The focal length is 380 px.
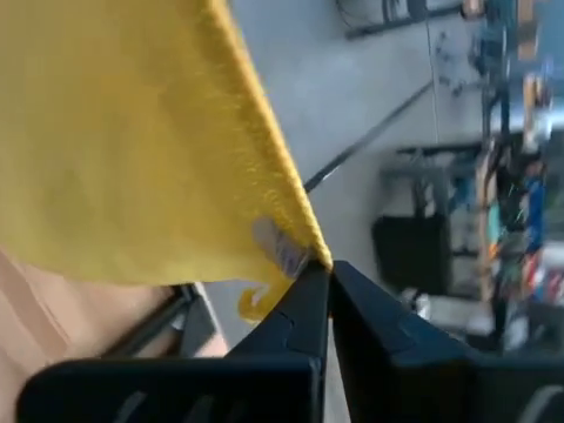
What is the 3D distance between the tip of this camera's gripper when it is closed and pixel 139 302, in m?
0.371

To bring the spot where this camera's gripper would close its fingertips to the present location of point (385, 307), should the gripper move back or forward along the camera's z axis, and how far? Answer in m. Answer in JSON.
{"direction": "back", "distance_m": 0.034}

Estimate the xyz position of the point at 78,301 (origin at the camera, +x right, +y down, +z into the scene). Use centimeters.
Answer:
(-19.8, 8.7, 37.2)

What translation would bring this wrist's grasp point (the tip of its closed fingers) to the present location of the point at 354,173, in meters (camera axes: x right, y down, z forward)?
(0.501, -0.290, 2.590)

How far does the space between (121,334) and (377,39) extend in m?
3.108

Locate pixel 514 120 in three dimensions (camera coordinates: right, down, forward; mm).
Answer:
(1866, -732, 3000)

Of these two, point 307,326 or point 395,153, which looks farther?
point 395,153

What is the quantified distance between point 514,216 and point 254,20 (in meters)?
2.688

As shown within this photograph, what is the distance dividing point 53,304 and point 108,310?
5.6 centimetres

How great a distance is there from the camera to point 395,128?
3324 mm

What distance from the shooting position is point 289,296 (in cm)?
8.1

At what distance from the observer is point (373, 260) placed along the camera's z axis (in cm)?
294.3

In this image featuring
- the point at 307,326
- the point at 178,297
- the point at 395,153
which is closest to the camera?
the point at 307,326

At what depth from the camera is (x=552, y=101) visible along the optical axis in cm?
284.3

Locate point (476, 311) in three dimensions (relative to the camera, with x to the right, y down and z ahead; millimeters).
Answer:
(1657, 855, 3186)

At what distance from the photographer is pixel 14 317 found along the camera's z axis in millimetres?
328

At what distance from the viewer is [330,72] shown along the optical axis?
2428mm

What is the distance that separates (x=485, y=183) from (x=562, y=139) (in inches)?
26.11

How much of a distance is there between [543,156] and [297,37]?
7.293 feet

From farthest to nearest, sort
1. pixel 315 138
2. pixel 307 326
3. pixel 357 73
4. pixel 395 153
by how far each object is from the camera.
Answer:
1. pixel 395 153
2. pixel 357 73
3. pixel 315 138
4. pixel 307 326

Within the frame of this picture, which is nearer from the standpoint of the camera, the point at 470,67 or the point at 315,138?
the point at 315,138

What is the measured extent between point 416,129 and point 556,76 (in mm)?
1207

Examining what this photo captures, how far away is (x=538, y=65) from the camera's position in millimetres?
2820

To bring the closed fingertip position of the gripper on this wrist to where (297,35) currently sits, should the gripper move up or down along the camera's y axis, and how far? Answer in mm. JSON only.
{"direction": "up", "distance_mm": 1008}

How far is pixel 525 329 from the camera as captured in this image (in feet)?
11.089

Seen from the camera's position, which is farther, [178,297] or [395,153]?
[395,153]

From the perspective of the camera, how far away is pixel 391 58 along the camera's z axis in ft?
10.476
